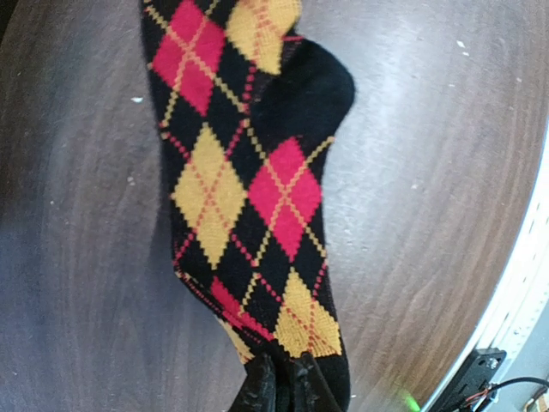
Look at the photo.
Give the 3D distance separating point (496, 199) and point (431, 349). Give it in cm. 13.0 centimeters or so.
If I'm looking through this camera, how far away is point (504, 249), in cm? 19.0 centimeters, roughly.
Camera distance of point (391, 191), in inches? About 6.1 inches from the camera.
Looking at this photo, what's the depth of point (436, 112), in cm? It's 14.8 centimeters away.
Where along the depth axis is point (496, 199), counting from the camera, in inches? About 6.9 inches from the camera.
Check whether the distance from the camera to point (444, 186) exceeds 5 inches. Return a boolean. true
